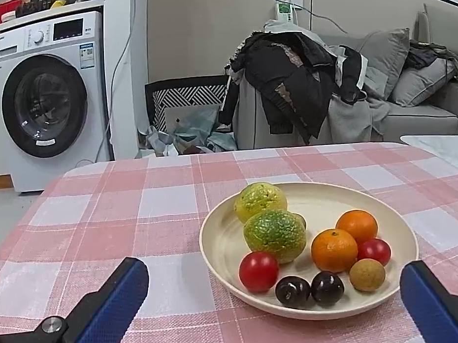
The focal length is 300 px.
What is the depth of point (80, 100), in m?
1.25
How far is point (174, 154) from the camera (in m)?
1.49
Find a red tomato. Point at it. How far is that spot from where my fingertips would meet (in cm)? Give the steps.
Where the fingertips would meet: at (274, 252), depth ≈ 13.1 cm
Red tomato: at (258, 271), depth ≈ 24.9 cm
Forward = object depth − fingertip depth = 24.9 − 13.1 = 11.8 cm
Right of the fingertips ≈ -1.4 cm
Down from the fingertips ≈ 4.9 cm
Total distance = √(forward² + right² + down²) = √(11.8² + (-1.4)² + 4.9²) = 12.9 cm
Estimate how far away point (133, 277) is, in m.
0.10
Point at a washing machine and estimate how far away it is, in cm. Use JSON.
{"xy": [48, 65], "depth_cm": 112.3}
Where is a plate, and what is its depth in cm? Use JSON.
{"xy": [321, 203], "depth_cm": 40.0}
